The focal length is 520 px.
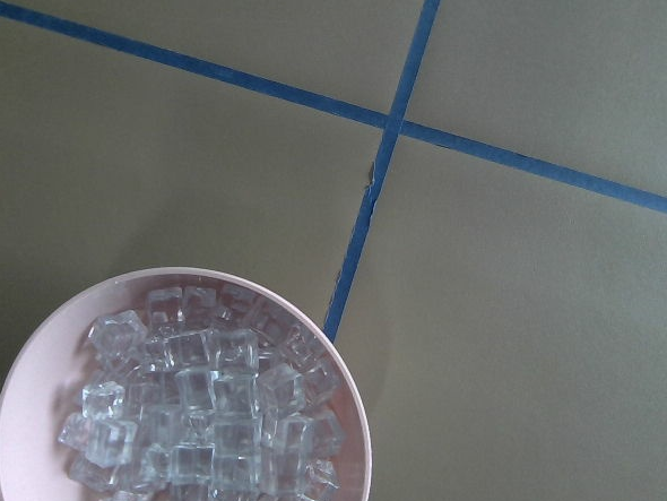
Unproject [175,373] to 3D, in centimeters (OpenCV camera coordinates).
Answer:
(-9.5, 7.4, 31.7)

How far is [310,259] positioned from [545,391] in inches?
7.36

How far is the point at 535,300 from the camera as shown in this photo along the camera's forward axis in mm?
358

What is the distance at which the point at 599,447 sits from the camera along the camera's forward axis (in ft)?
1.183

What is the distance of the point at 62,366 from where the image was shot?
318 millimetres

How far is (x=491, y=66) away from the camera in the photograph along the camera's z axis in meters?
0.350

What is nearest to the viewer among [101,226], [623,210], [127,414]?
[127,414]

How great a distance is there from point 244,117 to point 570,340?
0.273 meters

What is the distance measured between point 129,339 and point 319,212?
146 mm

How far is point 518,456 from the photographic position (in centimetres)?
36.4

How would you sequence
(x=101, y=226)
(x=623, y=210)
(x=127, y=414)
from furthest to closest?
(x=101, y=226)
(x=623, y=210)
(x=127, y=414)

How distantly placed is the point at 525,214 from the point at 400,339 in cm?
12.1

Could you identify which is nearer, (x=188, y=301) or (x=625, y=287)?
(x=188, y=301)

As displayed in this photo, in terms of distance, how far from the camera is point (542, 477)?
1.195ft

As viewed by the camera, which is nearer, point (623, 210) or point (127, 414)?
point (127, 414)

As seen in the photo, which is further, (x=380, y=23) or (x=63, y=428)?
(x=380, y=23)

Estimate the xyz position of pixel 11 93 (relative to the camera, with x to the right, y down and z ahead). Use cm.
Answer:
(-22.8, -11.1, 37.2)

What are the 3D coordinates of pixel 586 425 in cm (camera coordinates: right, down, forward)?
(17.5, 12.1, 36.0)

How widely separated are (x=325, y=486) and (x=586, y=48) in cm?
33.1

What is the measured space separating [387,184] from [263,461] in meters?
0.194

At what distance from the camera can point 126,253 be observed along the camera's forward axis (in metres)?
0.373

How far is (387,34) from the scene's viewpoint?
1.158ft

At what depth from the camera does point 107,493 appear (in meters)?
0.328
